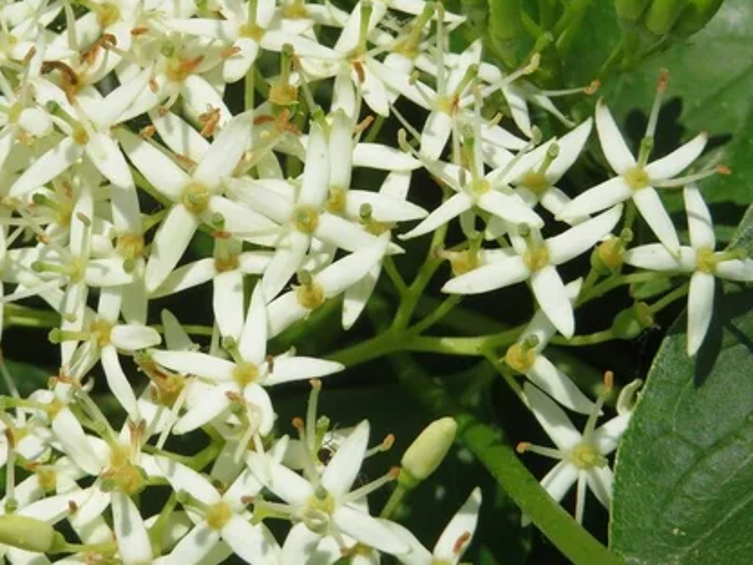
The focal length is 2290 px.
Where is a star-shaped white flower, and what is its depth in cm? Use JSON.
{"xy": [540, 268], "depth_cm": 14.7}
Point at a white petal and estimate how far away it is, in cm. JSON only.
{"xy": [489, 276], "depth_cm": 14.7}
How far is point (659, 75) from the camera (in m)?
0.164
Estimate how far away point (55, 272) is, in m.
0.148
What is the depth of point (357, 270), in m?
0.145
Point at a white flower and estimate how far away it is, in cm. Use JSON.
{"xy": [241, 373], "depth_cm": 14.5}
